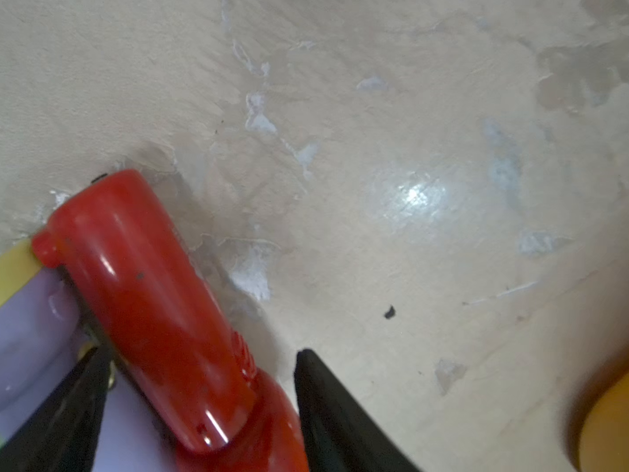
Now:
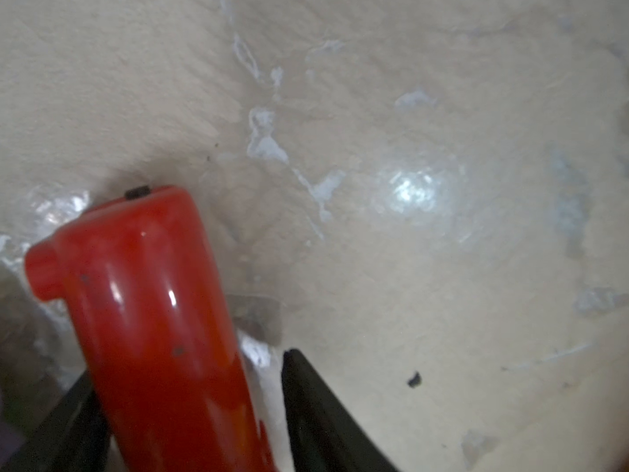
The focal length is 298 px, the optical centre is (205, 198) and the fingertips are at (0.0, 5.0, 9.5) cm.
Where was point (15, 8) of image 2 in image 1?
[76, 25]
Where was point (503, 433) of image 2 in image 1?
[469, 361]
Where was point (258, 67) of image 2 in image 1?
[251, 63]
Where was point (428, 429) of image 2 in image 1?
[405, 357]
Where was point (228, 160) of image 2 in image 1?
[231, 133]
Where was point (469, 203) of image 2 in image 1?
[422, 163]
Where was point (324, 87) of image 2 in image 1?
[301, 76]
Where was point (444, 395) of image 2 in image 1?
[416, 326]
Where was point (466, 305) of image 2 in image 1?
[428, 248]
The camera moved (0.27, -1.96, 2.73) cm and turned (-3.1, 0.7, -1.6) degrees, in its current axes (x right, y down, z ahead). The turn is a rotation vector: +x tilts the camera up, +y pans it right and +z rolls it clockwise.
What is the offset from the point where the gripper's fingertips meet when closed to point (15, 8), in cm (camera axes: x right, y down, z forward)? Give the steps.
Same point in image 1: (76, 25)
Lens distortion: small
With the camera's turn undone = (76, 25) rotated by (3.1, -0.7, 1.6) degrees = (72, -2)
Shift in x = 72 - 15 = 57 px
Pixels from centre = 72 - 205 = -133 px
Depth = (focal length × move right - pixels from centre × move ahead) / shift = (298 × 0.27 - (-133) × 2.73) / 57 = (80.46 - (-363.09)) / 57 = 443.55 / 57 = 7.8 cm
Right of the camera ≈ -5.0 cm
Down from the camera ≈ -4.7 cm
Offset = (right, down, depth) - fingertips = (-5.0, -4.7, 7.8) - (0.0, 5.0, 9.5) = (-5.0, -9.7, -1.7) cm
Would closing now pinch that exact spot? no
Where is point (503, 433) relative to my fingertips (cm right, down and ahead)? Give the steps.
Same point in image 1: (469, 361)
Lens distortion: small
With the camera's turn undone = (469, 361) rotated by (3.1, -0.7, 1.6) degrees = (451, 346)
Shift in y = 346 - 433 = -87 px
Pixels from centre = 346 - 198 = 148 px
Depth = (focal length × move down - pixels from centre × move ahead) / shift = (298 × (-1.96) - 148 × 2.73) / (-87) = (-584.08 - 404.04) / (-87) = -988.12 / (-87) = 11.4 cm
Right of the camera ≈ 11.5 cm
Down from the camera ≈ 8.4 cm
Offset = (right, down, depth) - fingertips = (11.5, 8.4, 11.4) - (0.0, 5.0, 9.5) = (11.5, 3.4, 1.9) cm
Would closing now pinch that exact spot? no
